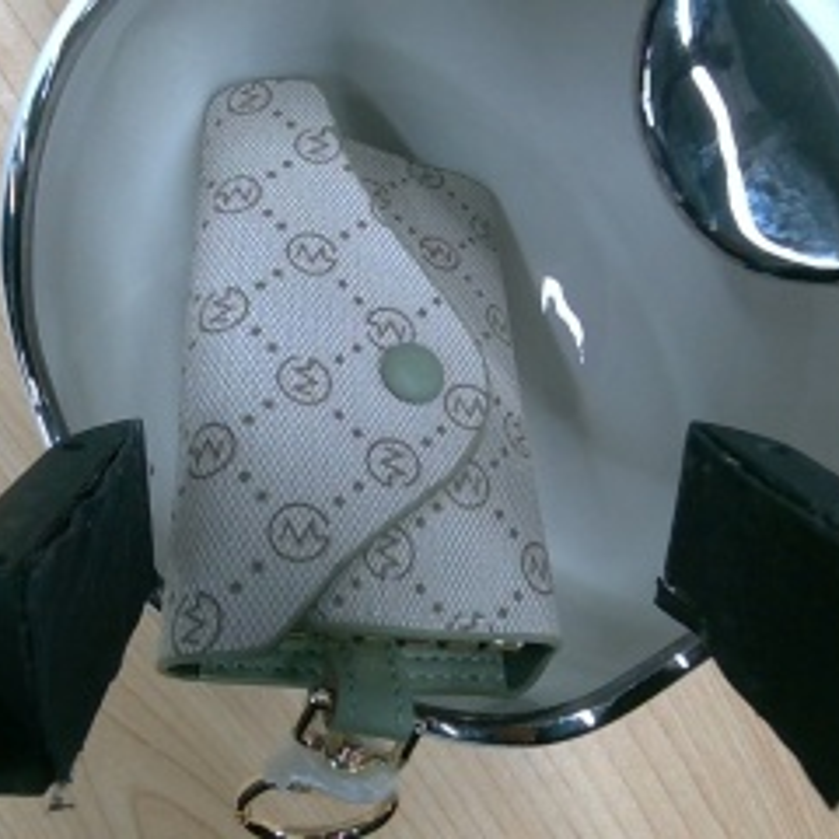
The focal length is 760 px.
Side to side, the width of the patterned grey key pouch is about 2 in.
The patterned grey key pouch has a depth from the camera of 4 in.
